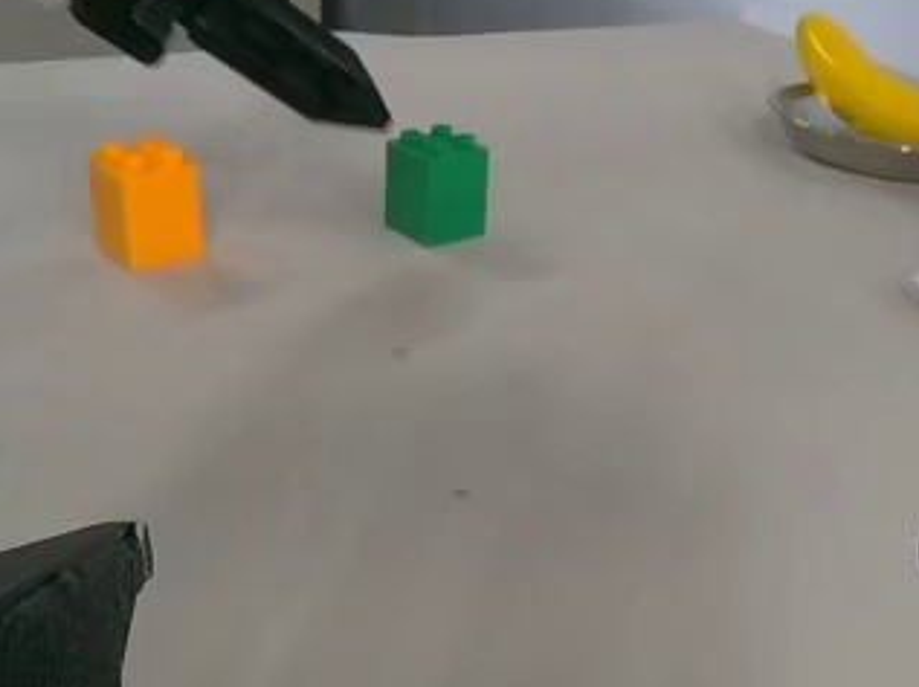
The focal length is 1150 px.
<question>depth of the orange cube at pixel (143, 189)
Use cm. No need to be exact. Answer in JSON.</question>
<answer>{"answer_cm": 42}</answer>
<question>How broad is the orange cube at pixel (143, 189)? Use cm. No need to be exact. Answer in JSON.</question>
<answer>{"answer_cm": 4}</answer>
